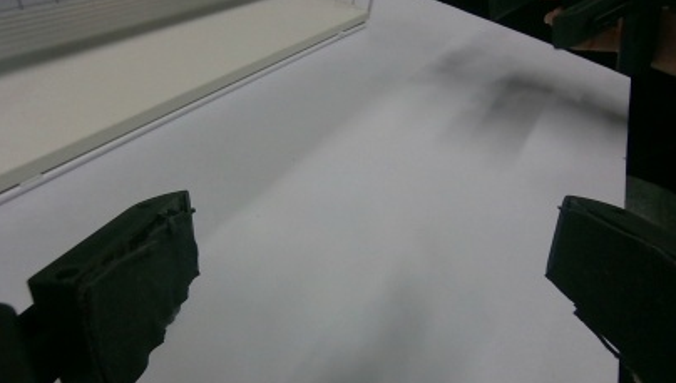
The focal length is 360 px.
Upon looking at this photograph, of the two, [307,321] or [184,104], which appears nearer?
[307,321]

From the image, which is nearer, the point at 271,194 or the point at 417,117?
the point at 271,194

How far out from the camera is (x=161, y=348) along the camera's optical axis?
0.140m

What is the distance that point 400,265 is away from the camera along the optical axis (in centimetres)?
18.6

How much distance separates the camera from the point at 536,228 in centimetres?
22.1

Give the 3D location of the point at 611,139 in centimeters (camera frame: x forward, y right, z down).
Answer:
(31.3, 23.8, -4.5)

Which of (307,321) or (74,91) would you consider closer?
(307,321)

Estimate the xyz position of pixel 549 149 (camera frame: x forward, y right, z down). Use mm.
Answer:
(286, 168, -33)

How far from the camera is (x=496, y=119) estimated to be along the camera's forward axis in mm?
306

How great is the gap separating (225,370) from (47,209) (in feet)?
0.393

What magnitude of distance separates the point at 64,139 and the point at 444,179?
220mm

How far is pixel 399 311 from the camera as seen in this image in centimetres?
16.7

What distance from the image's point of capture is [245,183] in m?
0.208

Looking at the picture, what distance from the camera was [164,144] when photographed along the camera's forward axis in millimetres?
219

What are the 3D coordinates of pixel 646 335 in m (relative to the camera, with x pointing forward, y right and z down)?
(0.066, 0.057, 0.026)

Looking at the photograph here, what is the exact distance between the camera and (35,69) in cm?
22.4

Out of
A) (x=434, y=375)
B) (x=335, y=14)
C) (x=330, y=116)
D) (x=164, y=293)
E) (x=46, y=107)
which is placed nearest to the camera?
(x=164, y=293)

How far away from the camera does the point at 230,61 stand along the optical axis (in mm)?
272

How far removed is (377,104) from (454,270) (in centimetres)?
15.3

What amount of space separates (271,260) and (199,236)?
1.48 inches

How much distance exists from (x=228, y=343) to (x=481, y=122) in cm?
25.1

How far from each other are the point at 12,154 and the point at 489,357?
0.244 m

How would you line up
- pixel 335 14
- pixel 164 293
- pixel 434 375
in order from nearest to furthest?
pixel 164 293, pixel 434 375, pixel 335 14
